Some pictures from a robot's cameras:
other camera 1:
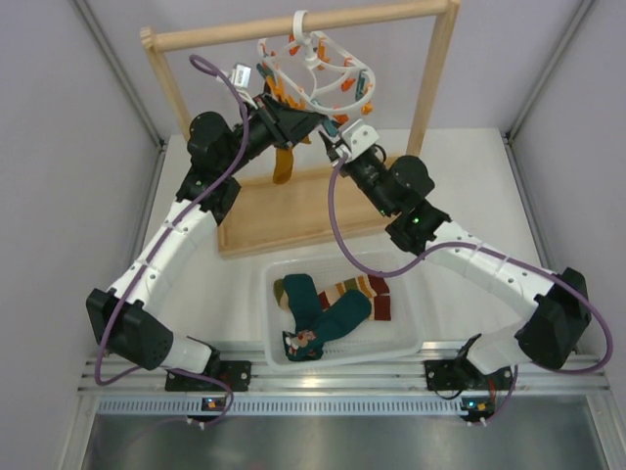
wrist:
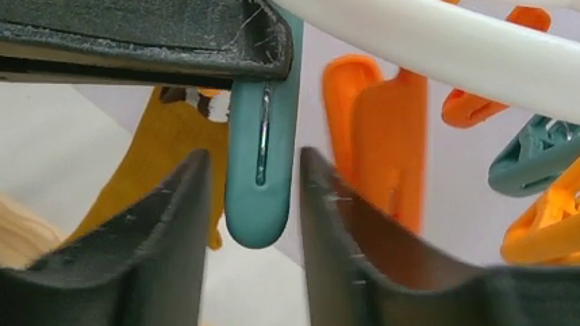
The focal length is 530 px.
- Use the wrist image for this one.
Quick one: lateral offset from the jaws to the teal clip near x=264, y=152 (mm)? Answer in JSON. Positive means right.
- {"right_mm": 3}
